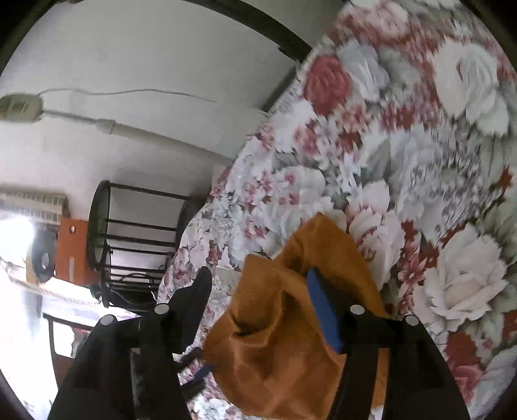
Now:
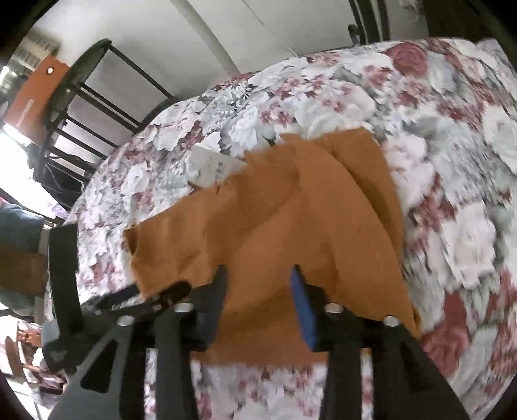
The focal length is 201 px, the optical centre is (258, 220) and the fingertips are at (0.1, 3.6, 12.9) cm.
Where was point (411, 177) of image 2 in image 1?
[382, 235]
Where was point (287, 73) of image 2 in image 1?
[248, 168]
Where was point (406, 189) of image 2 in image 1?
[381, 252]
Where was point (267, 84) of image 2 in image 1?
[239, 189]
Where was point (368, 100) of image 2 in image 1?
[313, 174]
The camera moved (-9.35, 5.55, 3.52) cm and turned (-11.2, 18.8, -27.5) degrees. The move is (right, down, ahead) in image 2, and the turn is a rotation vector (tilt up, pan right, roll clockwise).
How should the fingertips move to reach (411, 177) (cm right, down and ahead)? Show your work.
In image 1: (382, 235)
Lens distortion: too large to triangulate
Estimated depth: about 13.5 cm
Right of the camera: about 13.3 cm
Down from the camera: about -3.7 cm
Offset = (right, down, depth) - fingertips = (13.3, -3.7, 13.5) - (0.1, 3.6, 12.9) = (13.2, -7.3, 0.6) cm
Would closing now pinch that exact spot? no
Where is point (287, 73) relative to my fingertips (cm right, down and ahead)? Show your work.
In image 1: (248, 168)
Lens distortion: too large to triangulate
Estimated depth: about 21.8 cm
Right of the camera: about 3.9 cm
Down from the camera: about -20.2 cm
Offset = (right, down, depth) - fingertips = (3.9, -20.2, 21.8) - (0.1, 3.6, 12.9) = (3.8, -23.8, 8.9) cm
Would closing now pinch that exact spot? no
